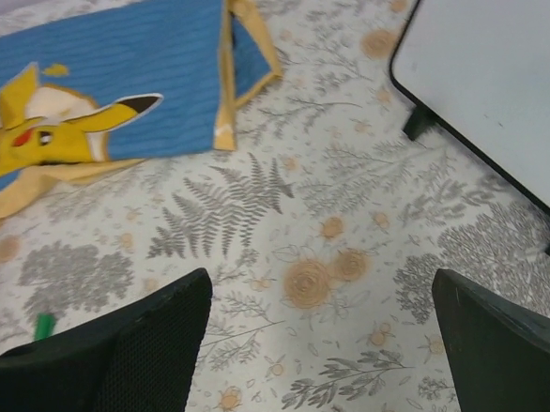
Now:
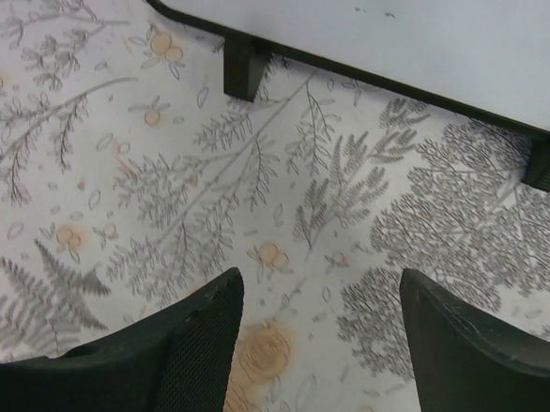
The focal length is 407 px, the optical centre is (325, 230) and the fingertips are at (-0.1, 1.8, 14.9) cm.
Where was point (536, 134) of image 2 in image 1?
out of view
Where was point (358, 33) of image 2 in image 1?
[482, 128]
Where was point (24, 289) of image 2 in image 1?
[256, 177]
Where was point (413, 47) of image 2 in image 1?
[507, 145]
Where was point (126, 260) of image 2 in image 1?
[308, 186]
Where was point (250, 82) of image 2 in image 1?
[416, 131]
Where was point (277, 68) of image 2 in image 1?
[434, 131]
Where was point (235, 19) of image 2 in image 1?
[425, 98]
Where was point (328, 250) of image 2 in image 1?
[412, 232]
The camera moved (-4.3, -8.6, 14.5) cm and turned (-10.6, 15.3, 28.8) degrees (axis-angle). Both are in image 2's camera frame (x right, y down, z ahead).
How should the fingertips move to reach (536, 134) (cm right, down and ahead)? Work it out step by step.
Match in image 1: out of view, so can't triangulate
Depth: about 18.9 cm
Right of the camera = (x - centre x) * depth / focal length = (536 - 325) * 18.9 / 407 = 9.8 cm
Down from the camera = (y - centre y) * depth / focal length = (134 - 230) * 18.9 / 407 = -4.5 cm
From the fingertips = (right, down, depth) - fingertips = (9.8, -4.5, 18.9) - (-0.1, 1.8, 14.9) = (9.9, -6.3, 4.0) cm
Between the fingers? no
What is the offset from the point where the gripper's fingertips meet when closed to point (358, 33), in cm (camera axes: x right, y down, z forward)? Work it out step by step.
Match in image 1: (482, 128)
Lens distortion: small
With the camera's turn undone = (482, 128) rotated by (10.6, -15.3, -28.8) degrees = (290, 13)
Disparity in x = 290 - 358 = -68 px
Pixels from centre = 290 - 325 = -35 px
Depth = (focal length * move right - pixels from centre * move ahead) / disparity = (407 * (-4.3) - (-35) * 14.5) / (-68) = (-1750.1 - (-507.5)) / (-68) = -1242.6 / (-68) = 18.3 cm
Right of the camera = (x - centre x) * depth / focal length = (358 - 325) * 18.3 / 407 = 1.5 cm
Down from the camera = (y - centre y) * depth / focal length = (33 - 230) * 18.3 / 407 = -8.9 cm
From the fingertips = (right, down, depth) - fingertips = (1.5, -8.9, 18.3) - (-0.1, 1.8, 14.9) = (1.6, -10.7, 3.4) cm
Between the fingers? no
